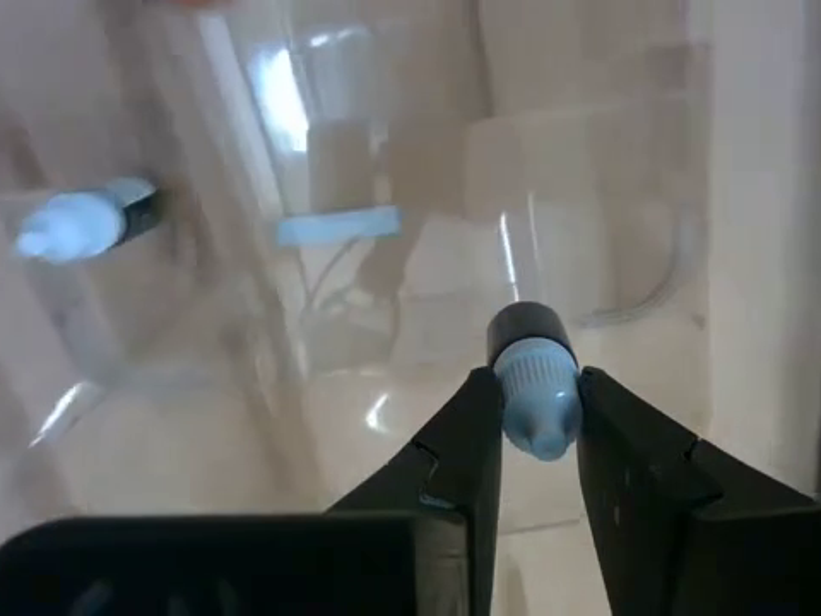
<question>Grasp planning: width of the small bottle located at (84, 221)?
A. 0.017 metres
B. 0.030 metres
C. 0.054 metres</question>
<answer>A</answer>
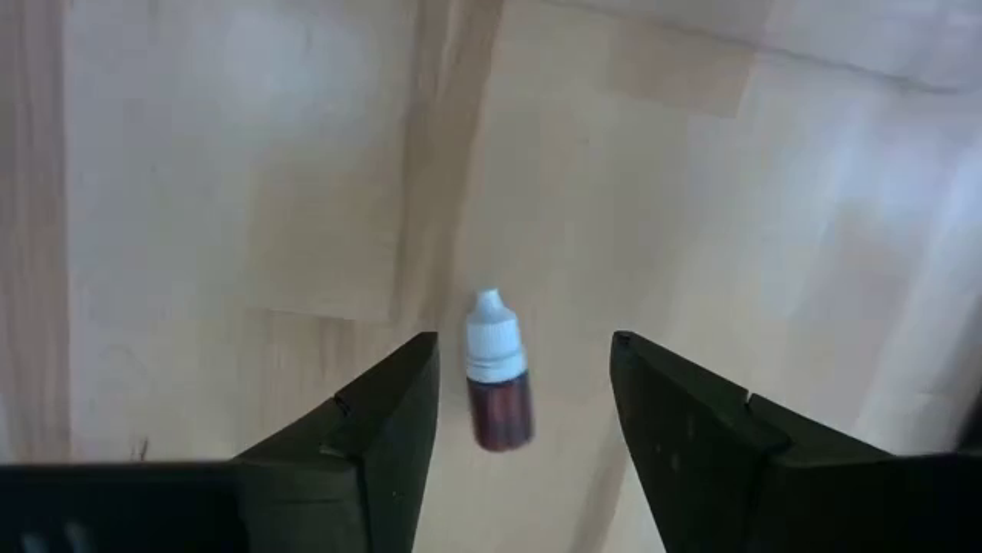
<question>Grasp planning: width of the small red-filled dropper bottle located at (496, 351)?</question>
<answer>0.017 metres.</answer>
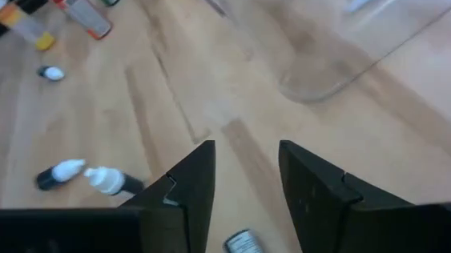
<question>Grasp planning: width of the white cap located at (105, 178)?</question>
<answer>0.016 metres.</answer>
